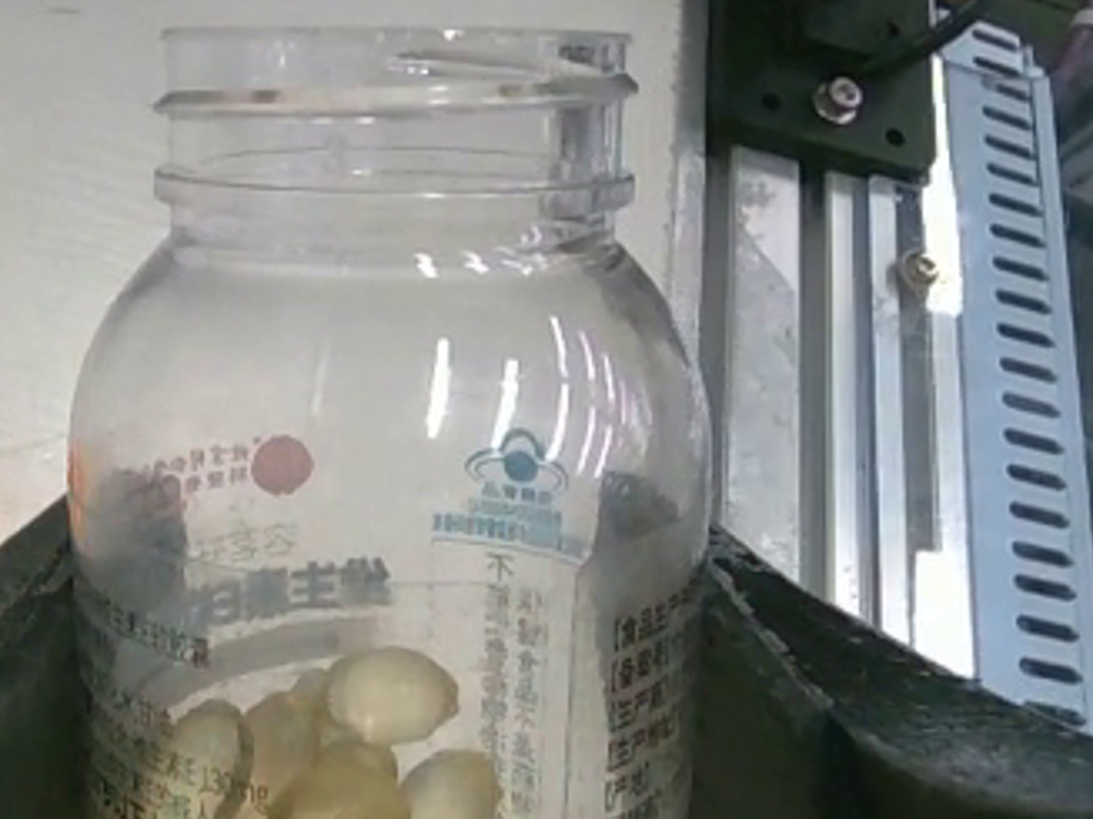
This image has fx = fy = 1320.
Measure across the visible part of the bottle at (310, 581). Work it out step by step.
True span ≈ 4.4 cm
Edges: (81, 581), (686, 581)
Span in the image = 686 - 81 = 605 px
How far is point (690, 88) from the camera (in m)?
0.38
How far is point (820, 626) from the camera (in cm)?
9.7
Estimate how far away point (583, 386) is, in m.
0.09
